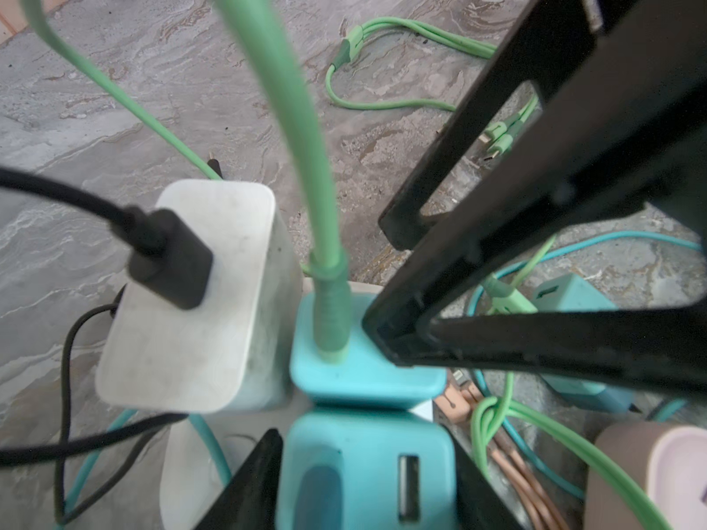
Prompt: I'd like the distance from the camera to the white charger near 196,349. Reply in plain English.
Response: About 2.5 inches from the camera.

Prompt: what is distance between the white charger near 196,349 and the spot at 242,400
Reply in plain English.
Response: Just about 0.6 inches.

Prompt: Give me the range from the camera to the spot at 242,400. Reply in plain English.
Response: 2.6 inches.

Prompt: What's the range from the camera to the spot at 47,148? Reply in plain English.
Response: The depth is 7.7 inches.

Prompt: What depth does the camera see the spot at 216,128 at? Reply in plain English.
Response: Its depth is about 8.1 inches.

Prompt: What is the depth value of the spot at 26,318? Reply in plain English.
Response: About 6.0 inches.

